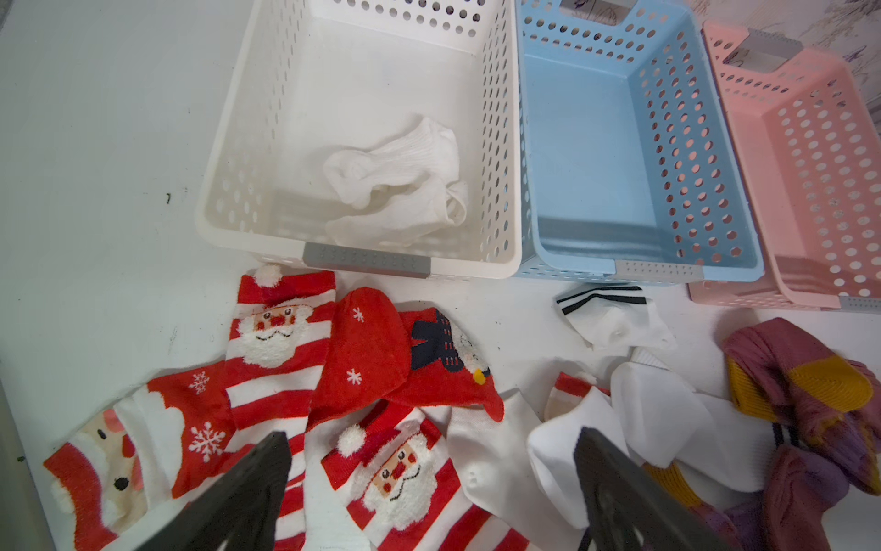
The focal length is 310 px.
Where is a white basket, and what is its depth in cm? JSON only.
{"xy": [344, 70], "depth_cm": 32.3}
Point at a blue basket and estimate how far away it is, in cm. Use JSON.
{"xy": [638, 211], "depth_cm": 35.1}
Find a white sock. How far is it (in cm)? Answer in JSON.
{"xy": [423, 154], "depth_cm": 28.0}
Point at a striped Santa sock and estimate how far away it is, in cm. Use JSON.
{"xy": [280, 334], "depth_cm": 22.6}
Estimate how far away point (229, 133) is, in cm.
20.3
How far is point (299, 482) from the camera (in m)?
0.223
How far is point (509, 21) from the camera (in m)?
0.280
